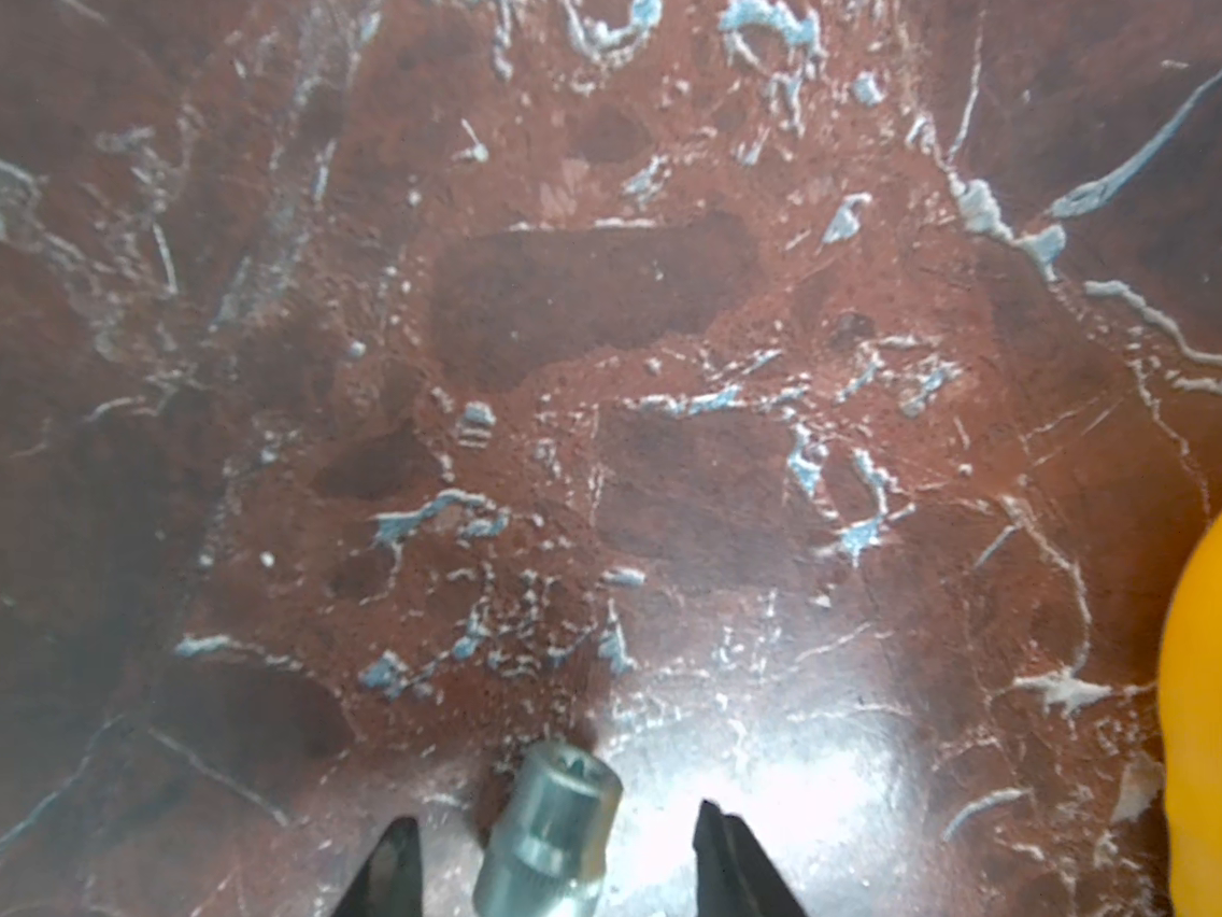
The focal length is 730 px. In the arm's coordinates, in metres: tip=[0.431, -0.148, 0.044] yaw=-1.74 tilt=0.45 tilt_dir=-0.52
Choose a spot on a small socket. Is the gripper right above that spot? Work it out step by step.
Small socket: pixel (549, 851)
Spot straight below the gripper: (551, 800)
Offset right in the image ≈ -0.001 m
Offset up in the image ≈ -0.006 m
Image right, in the arm's axes = (cos(yaw), sin(yaw)) = (cos(-1.74), sin(-1.74)) = (-0.168, -0.986)
Image up, in the arm's axes = (-sin(yaw), cos(yaw)) = (0.986, -0.168)
Move = offset right × image right + offset up × image up = -0.001 × (-0.168, -0.986) + (-0.006) × (0.986, -0.168) = (-0.006, 0.002) m
New position = tip + move = (0.431, -0.148) + (-0.006, 0.002) = (0.425, -0.146) m
Distance to move = √((-0.006)² + 0.002²) = 0.006 m
Lined up (within 0.02 m)? 0.006 < 0.02, so yes
